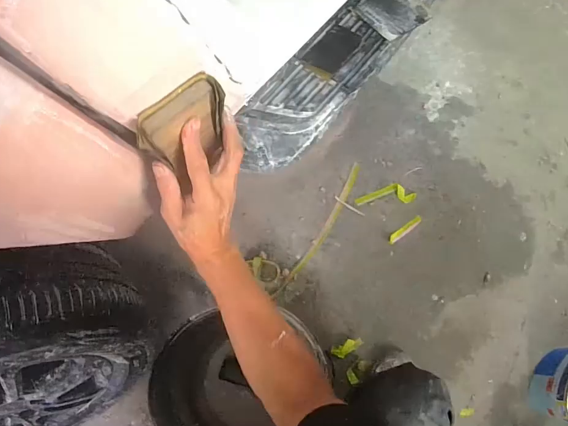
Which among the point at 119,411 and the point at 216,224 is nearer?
the point at 216,224

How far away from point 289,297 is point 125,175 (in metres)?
0.617

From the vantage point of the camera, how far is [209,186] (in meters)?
0.371

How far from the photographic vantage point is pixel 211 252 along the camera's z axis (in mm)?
413

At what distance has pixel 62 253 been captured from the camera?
520mm

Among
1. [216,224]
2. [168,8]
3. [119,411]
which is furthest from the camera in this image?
[119,411]

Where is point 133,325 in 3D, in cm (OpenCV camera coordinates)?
(-25.1, 20.5, 60.2)

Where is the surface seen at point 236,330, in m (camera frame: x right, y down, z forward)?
(-0.050, 0.139, 0.428)

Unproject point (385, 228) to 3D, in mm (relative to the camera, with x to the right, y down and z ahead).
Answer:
(254, 43, 909)

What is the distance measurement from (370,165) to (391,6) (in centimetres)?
42.4

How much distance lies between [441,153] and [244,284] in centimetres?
73.1

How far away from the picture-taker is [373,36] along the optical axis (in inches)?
25.10

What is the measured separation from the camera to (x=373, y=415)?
0.351 metres

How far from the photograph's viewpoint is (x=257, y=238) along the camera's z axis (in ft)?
3.109

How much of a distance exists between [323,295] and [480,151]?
557mm

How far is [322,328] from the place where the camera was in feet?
2.857

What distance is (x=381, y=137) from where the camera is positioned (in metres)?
0.991

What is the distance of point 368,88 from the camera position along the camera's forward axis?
3.342 ft

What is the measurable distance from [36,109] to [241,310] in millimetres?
304

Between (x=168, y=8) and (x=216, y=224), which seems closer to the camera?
(x=168, y=8)

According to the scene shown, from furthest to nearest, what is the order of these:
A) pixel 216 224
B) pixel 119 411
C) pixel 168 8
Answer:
pixel 119 411, pixel 216 224, pixel 168 8

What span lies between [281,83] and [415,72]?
1.857 feet
